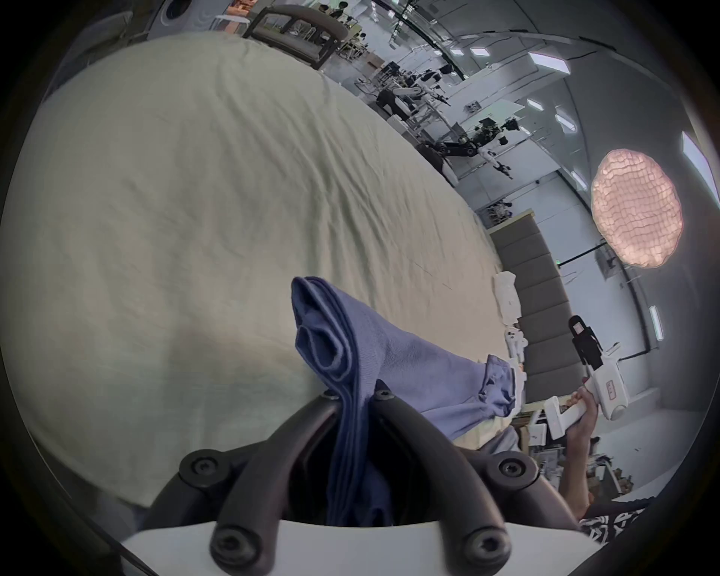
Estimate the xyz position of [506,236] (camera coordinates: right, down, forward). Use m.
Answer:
(0.978, -0.347, 1.182)

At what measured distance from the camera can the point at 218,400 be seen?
0.13m

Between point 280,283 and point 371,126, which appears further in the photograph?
point 371,126

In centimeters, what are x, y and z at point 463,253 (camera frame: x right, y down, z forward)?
(35.4, -12.0, 67.0)

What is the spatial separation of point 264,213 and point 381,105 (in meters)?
4.06

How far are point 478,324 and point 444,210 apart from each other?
42.0cm

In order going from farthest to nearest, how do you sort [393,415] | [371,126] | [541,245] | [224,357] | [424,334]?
[541,245]
[371,126]
[424,334]
[224,357]
[393,415]

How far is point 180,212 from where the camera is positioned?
0.495ft

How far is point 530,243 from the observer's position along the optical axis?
1028mm

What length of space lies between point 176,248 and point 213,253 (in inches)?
1.52

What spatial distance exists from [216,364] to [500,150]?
4165 millimetres

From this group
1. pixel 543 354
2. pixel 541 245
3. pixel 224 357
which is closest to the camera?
pixel 224 357

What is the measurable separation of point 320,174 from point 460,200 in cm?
102.1

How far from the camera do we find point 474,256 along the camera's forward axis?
2.511 feet

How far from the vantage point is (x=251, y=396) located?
152 mm

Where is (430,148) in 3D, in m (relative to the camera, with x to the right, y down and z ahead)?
(0.874, -1.747, 2.193)

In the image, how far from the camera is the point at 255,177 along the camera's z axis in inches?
8.80

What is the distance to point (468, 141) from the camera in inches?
81.10

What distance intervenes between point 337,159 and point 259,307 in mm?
317

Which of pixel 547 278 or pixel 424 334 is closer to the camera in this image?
pixel 424 334

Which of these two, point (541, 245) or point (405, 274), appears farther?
point (541, 245)

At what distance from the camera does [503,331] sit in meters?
0.75

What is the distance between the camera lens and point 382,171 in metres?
0.46
